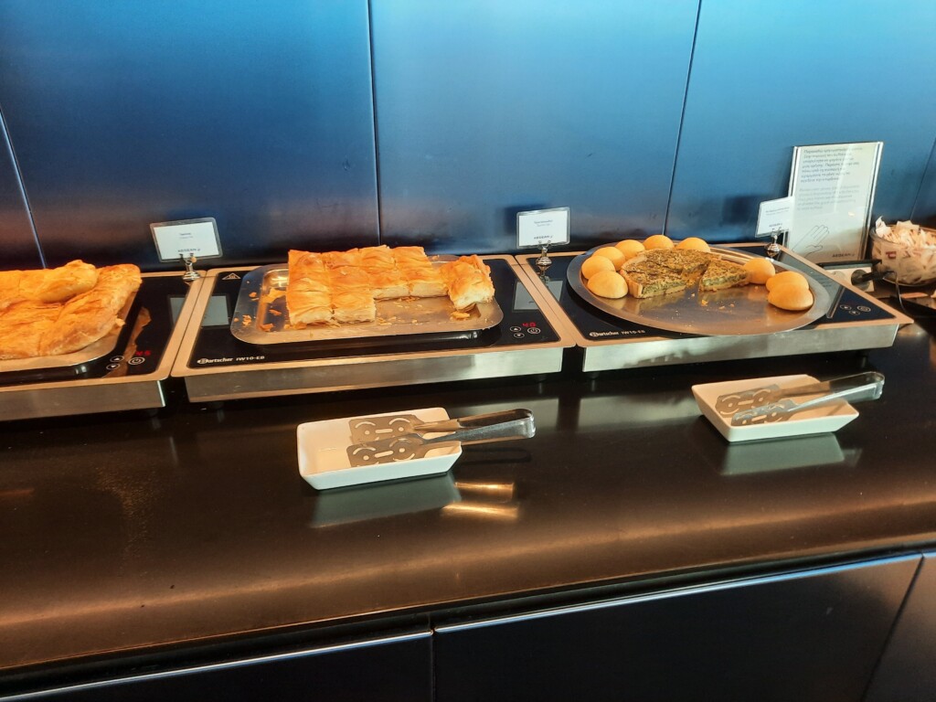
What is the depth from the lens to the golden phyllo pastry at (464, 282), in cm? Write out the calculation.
Edge pixels: (460, 256), (477, 304)
Physical size across the view: about 8.1 cm
Apparent size = sqrt((477 - 460)^2 + (304 - 256)^2) = 51 px
Focal length: about 660 px
Depth = focal length * physical size / apparent size = 660 * 8.1 / 51 = 104.8 cm
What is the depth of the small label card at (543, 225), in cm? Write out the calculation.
Edge pixels: (516, 227), (570, 227)
Physical size across the view: about 10.4 cm
Apparent size = 570 - 516 = 54 px
Depth = focal length * physical size / apparent size = 660 * 10.4 / 54 = 127.1 cm
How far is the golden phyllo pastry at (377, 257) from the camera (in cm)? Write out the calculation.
Edge pixels: (360, 258), (394, 258)
Physical size across the view: about 5.9 cm
Apparent size = 394 - 360 = 34 px
Depth = focal length * physical size / apparent size = 660 * 5.9 / 34 = 114.5 cm
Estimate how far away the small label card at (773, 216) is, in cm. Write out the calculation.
Edge pixels: (775, 198), (775, 235)
Physical size across the view: about 7.5 cm
Apparent size = 235 - 198 = 37 px
Depth = focal length * physical size / apparent size = 660 * 7.5 / 37 = 133.8 cm
